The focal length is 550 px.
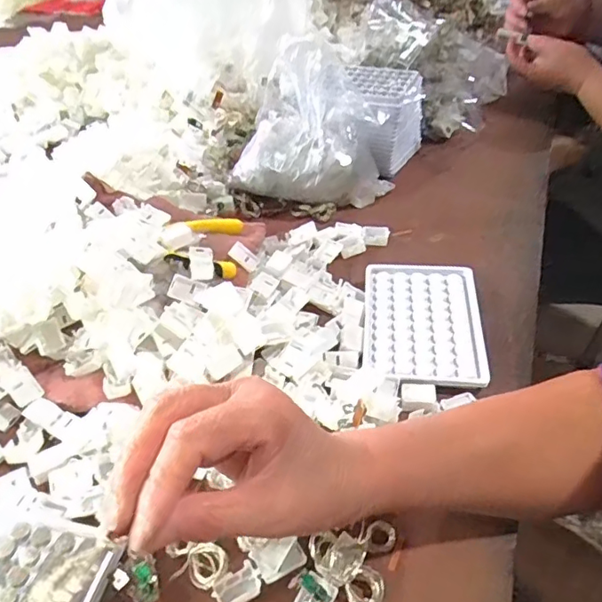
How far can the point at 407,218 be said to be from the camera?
57.9cm

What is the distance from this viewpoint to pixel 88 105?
803 mm

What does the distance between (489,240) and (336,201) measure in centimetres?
16.6

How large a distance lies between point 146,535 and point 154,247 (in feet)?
1.02

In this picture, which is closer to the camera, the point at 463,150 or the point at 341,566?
the point at 341,566

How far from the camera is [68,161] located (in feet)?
2.33

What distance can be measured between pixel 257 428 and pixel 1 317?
0.930 feet

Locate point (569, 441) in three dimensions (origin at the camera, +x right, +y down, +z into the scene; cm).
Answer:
(15.7, 8.2, 32.0)

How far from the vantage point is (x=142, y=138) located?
0.72 metres

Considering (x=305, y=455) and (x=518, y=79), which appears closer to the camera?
(x=305, y=455)

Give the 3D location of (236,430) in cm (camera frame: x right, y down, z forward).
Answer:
(-2.6, 5.2, 21.9)

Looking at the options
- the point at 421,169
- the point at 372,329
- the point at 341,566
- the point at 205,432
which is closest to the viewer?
the point at 205,432

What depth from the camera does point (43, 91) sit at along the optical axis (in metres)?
0.82

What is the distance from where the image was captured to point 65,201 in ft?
1.65

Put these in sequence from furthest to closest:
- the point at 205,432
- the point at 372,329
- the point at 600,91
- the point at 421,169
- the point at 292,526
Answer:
the point at 600,91
the point at 421,169
the point at 372,329
the point at 292,526
the point at 205,432

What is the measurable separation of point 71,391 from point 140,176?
297mm

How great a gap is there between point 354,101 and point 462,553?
441mm

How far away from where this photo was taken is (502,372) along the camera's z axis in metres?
0.42

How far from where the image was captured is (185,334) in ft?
1.37

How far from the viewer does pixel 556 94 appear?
783mm

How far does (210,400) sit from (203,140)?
537 mm

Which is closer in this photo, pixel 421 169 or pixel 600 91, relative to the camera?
pixel 421 169

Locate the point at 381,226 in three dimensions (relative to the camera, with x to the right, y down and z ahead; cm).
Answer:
(8.4, -7.7, 56.7)
